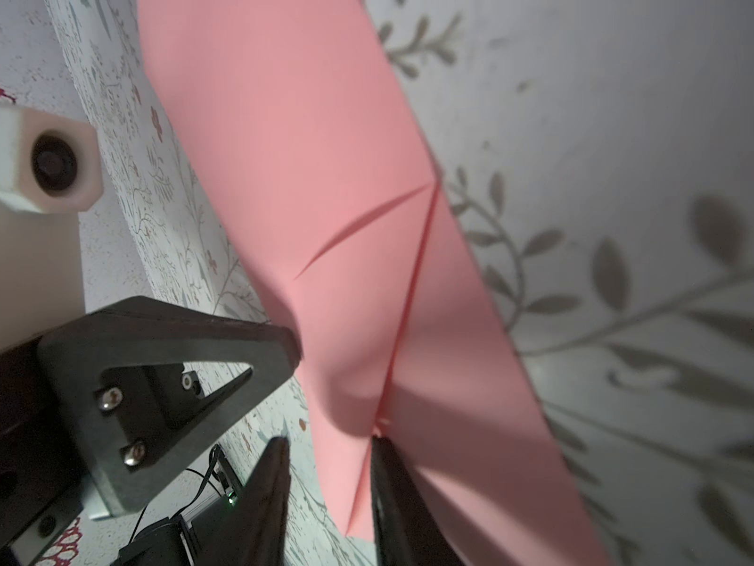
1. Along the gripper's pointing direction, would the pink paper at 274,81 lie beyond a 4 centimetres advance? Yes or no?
No
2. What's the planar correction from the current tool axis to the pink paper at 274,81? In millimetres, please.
Left 11 millimetres, up 92 millimetres
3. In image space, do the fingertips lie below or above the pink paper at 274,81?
Below
